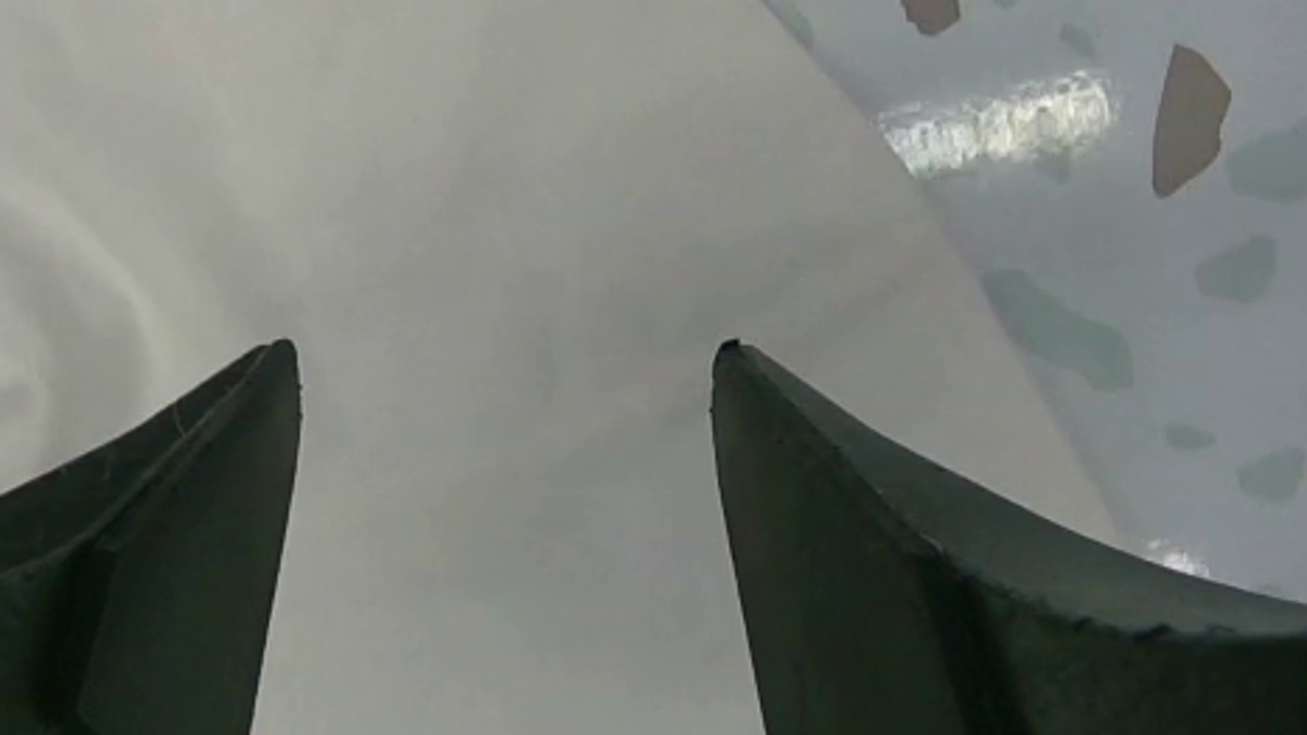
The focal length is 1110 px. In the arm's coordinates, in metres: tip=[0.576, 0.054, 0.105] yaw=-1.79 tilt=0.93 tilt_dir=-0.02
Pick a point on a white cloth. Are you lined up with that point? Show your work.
White cloth: pixel (500, 152)
Spot straight below the gripper: (610, 336)
Gap right in the picture ≈ -0.023 m
Gap up in the picture ≈ 0.039 m
Picture right, in the arm's axes = (cos(yaw), sin(yaw)) = (cos(-1.79), sin(-1.79)) = (-0.217, -0.976)
Picture up, in the arm's axes = (-sin(yaw), cos(yaw)) = (0.976, -0.217)
Move = gap right × picture right + gap up × picture up = -0.023 × (-0.217, -0.976) + 0.039 × (0.976, -0.217) = (0.043, 0.014) m
Target = tip + move = (0.576, 0.054) + (0.043, 0.014) = (0.619, 0.068) m
Distance to move = √(0.043² + 0.014²) = 0.045 m
Lined up (within 0.02 m)? 0.045 ≥ 0.02, so no
